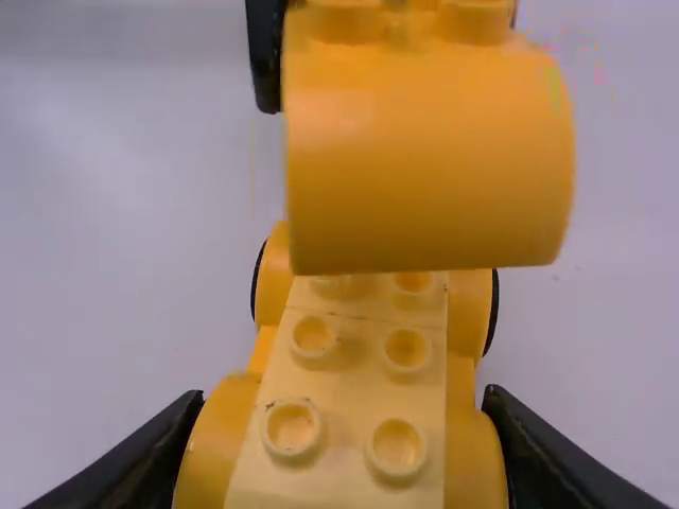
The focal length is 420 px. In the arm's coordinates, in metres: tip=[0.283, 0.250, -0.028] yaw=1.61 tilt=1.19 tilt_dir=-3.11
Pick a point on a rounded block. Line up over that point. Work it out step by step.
Rounded block: pixel (424, 159)
Going straight down, the gripper lands at: (343, 411)
Gap right in the image ≈ 0.009 m
Gap up in the image ≈ 0.002 m
Image right, in the arm's axes = (cos(yaw), sin(yaw)) = (cos(1.61), sin(1.61)) = (-0.039, 0.999)
Image up, in the arm's axes = (-sin(yaw), cos(yaw)) = (-0.999, -0.039)
Move = gap right × image right + gap up × image up = 0.009 × (-0.039, 0.999) + 0.002 × (-0.999, -0.039) = (-0.002, 0.009) m
New position = tip + move = (0.283, 0.250) + (-0.002, 0.009) = (0.281, 0.259) m
Length of the move = √((-0.002)² + 0.009²) = 0.009 m
Lined up already (within 0.02 m)? 0.009 < 0.02, so yes
